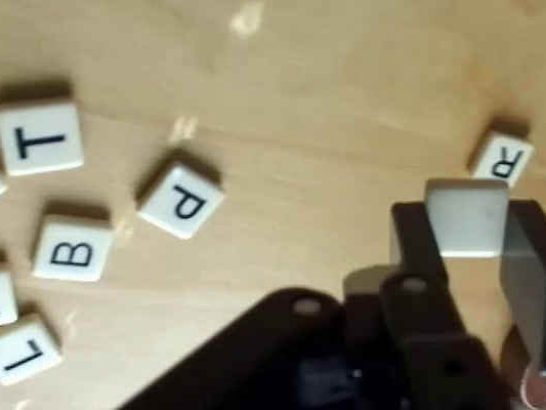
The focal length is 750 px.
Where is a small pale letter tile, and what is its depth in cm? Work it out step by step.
Position in the image: (468, 215)
Edges: (467, 178), (467, 257)
Apparent span = 257 − 178 = 79 px
Real span ≈ 1.8 cm
Distance = focal length × real span ÷ apparent span = 750 × 1.8 ÷ 79 = 17.1 cm
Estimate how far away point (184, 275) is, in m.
0.23
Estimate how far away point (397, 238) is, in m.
0.15
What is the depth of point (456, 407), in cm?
9.0
